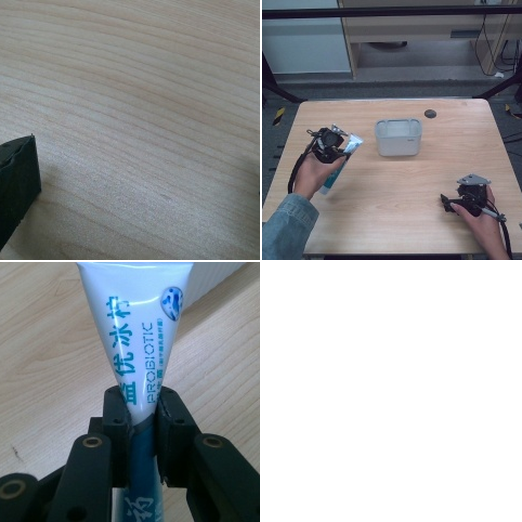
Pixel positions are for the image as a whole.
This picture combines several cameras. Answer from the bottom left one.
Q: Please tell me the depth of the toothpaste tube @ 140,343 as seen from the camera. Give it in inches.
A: It's 3.2 inches away.
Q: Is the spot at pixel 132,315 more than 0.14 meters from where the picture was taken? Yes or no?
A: no
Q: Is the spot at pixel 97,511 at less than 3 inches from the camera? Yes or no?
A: yes
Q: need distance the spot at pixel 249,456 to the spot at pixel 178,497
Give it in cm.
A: About 6.9 centimeters apart.
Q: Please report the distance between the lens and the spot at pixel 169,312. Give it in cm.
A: Looks like 8.1 centimeters.
